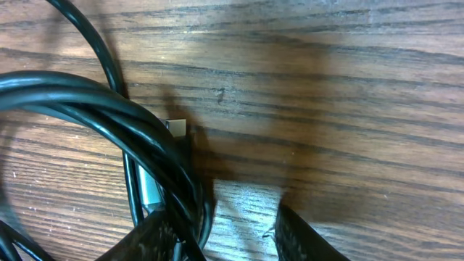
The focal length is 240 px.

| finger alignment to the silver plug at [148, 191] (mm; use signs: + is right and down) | -32, -10 |
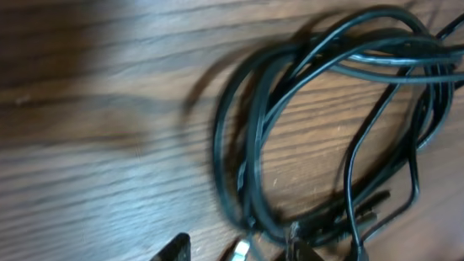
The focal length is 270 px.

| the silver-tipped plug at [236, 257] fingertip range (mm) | 74 |
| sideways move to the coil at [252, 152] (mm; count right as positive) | 5 |
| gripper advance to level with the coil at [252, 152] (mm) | 43 |
